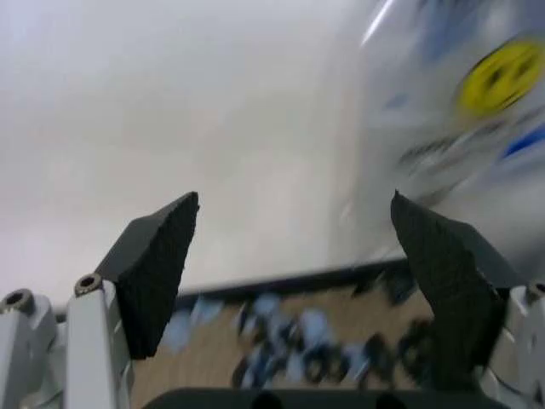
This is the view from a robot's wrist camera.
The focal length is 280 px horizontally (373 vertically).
Work out how far pixel (208,378) is from the camera's viewpoint. No need to be exact.
~481 mm
Distance of pixel (246,102) from the lens? No need to be exact.
~328 mm
Pixel (208,378) and pixel (95,237): distance? No need to be exact.
~254 mm
In this picture, how far from the camera is pixel (337,207)? No need to be exact.
~441 mm
